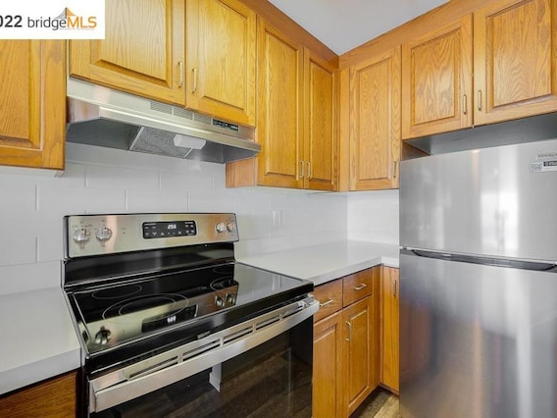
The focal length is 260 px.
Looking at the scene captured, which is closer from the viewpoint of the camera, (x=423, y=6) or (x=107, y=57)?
(x=107, y=57)

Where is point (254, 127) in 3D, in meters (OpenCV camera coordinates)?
(-0.12, -0.43, 1.37)

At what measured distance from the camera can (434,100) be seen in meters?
1.54

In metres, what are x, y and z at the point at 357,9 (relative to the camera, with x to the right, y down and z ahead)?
(0.44, -1.12, 1.48)

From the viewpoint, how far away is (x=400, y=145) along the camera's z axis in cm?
168

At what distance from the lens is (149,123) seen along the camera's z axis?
0.93m

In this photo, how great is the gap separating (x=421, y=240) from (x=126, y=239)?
1.40 metres

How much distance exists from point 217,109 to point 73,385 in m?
1.06

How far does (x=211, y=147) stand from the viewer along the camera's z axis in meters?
1.30

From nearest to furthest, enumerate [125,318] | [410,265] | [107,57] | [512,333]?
[125,318], [107,57], [512,333], [410,265]

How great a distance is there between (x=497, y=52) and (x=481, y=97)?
21cm

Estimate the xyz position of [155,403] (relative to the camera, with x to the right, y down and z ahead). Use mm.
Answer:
(-304, 482, 653)

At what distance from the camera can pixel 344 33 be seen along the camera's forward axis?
5.56 ft

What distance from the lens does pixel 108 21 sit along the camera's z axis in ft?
3.00

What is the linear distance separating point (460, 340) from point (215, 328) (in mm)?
1162

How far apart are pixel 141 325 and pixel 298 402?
2.43 ft

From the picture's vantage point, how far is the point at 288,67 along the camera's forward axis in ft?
5.11

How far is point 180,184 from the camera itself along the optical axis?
1389 mm

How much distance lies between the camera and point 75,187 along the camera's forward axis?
1080mm

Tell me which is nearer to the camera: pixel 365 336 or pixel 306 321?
pixel 306 321

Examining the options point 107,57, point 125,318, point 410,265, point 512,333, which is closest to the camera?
point 125,318

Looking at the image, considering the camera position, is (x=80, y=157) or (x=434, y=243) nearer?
(x=80, y=157)

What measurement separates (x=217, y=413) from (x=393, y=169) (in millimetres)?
1562
